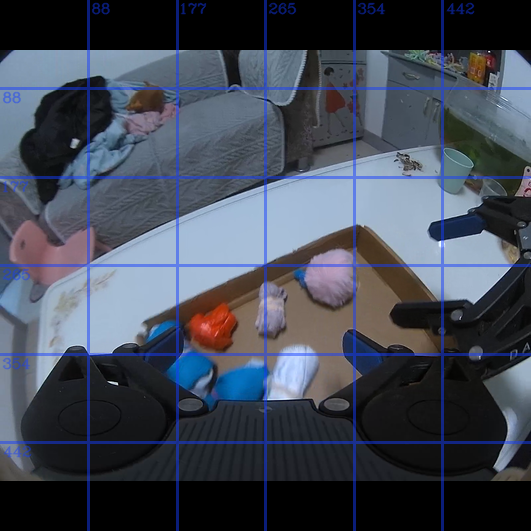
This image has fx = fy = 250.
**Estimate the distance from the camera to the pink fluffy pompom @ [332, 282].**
Approximately 26.9 cm.

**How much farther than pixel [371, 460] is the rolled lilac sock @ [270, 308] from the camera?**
Approximately 23.4 cm.

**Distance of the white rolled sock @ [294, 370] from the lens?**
Approximately 23.7 cm.

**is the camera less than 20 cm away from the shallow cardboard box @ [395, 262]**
Nope.

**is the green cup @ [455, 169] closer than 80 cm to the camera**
Yep.

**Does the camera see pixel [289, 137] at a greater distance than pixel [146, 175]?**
Yep.

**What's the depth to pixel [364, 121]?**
Approximately 100.0 cm.

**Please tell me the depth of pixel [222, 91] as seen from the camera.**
Approximately 87.3 cm.

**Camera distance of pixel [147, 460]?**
Approximately 4.2 cm.

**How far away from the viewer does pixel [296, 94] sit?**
Approximately 71.1 cm.

